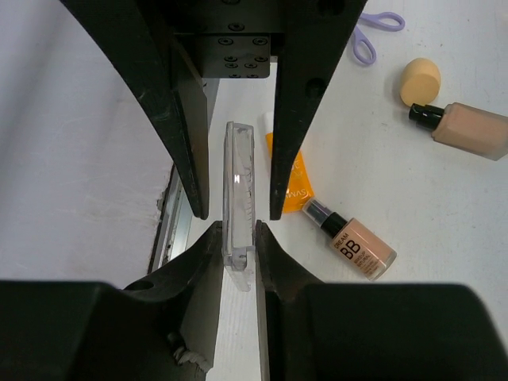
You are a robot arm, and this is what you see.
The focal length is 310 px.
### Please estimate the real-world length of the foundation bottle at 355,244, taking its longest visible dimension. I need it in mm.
96 mm.

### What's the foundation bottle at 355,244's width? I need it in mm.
35 mm.

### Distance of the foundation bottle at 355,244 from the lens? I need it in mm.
285 mm.

